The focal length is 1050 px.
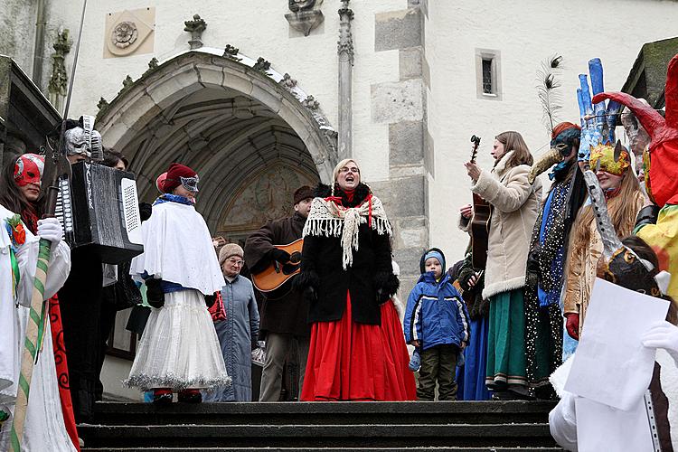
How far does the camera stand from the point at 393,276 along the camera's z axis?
24.7 ft

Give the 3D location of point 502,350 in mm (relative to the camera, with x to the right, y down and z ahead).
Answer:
(1047, 798, 6715)

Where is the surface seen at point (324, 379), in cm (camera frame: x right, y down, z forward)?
(-10, 104, 707)

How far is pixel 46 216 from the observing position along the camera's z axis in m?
5.21

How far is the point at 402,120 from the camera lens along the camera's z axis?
13195mm

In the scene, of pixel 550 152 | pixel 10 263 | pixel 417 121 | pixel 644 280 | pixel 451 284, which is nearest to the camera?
pixel 644 280

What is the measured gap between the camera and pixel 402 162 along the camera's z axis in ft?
42.7

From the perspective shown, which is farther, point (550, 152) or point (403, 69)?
point (403, 69)

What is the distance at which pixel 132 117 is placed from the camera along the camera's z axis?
1443cm

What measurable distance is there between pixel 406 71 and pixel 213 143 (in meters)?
4.20

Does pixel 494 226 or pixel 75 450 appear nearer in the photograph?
pixel 75 450

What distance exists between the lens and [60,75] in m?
14.5

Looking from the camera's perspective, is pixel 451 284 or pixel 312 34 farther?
pixel 312 34

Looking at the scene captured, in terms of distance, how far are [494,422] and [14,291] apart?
2.91 metres

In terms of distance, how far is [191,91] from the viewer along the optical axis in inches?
573

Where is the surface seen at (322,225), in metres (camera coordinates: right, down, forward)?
(-0.12, 0.00, 7.54)

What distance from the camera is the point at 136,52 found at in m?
14.6

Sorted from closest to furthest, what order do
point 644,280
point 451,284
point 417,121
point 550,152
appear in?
point 644,280, point 550,152, point 451,284, point 417,121

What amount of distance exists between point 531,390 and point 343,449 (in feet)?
5.19

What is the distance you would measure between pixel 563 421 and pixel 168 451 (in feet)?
9.96

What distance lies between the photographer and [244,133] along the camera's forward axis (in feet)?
53.7

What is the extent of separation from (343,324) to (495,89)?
24.8ft

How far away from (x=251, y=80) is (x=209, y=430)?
8.45m
